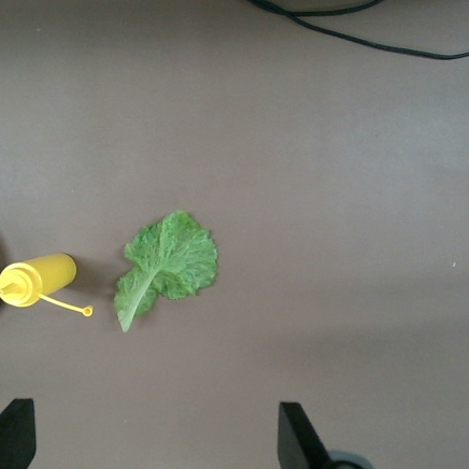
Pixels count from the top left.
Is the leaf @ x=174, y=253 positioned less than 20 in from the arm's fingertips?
yes
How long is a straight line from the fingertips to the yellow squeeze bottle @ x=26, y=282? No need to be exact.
around 31 cm
